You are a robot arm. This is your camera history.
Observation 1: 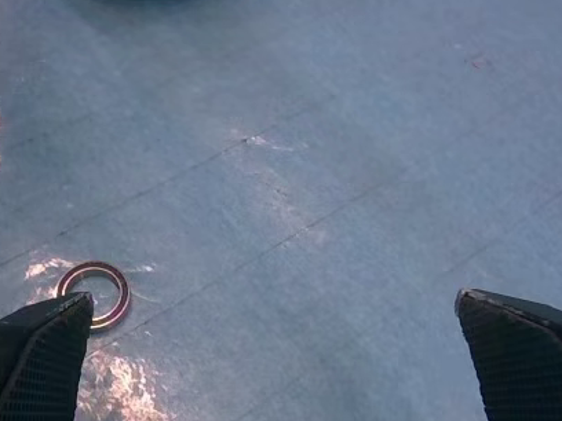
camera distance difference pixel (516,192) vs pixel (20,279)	5.6 cm
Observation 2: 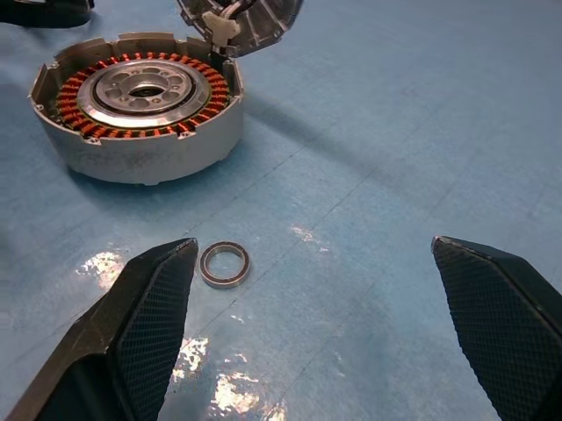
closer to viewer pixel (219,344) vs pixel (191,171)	Pixel (219,344)
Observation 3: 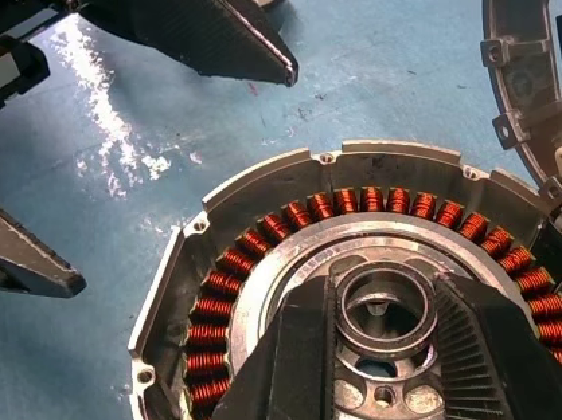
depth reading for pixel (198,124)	19.3 cm
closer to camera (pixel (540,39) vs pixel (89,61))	Pixel (540,39)
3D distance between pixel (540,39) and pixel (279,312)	7.6 cm
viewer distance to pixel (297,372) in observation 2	12.3 cm
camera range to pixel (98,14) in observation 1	21.0 cm
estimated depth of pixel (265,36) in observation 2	16.7 cm
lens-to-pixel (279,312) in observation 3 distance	8.4 cm
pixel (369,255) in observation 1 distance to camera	17.7 cm
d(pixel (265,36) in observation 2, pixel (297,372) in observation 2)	14.9 cm
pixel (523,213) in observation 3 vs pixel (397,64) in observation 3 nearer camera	Pixel (523,213) in observation 3
